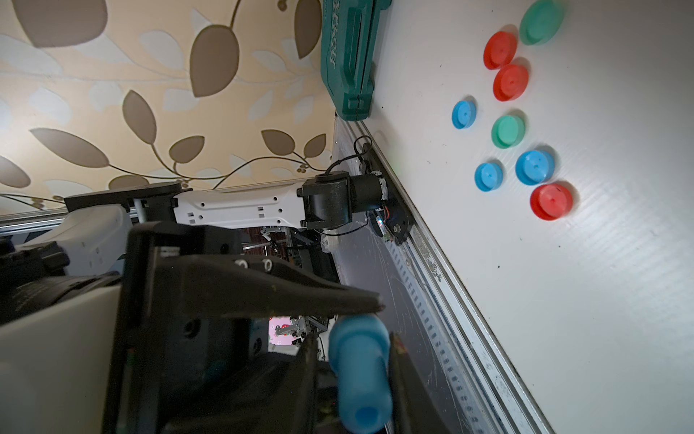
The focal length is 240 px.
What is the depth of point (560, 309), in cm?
19.0
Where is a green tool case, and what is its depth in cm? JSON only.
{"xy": [350, 17], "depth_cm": 36.1}
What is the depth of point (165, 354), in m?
0.094
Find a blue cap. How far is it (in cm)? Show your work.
Position in the image: (533, 165)
Endpoints: (531, 151), (538, 183)
Size in pixels = √((538 - 531)² + (183 - 151)²) = 33 px
True size ≈ 2.4 cm
Depth = focal length × true size / size in pixels = 240 × 2.4 / 33 = 17.5 cm
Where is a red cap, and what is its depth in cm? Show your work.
Position in the image: (512, 77)
Endpoints: (495, 78), (525, 88)
Size in pixels = √((525 - 495)² + (88 - 78)²) = 32 px
True size ≈ 2.6 cm
Depth = focal length × true size / size in pixels = 240 × 2.6 / 32 = 19.5 cm
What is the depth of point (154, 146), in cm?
57.3
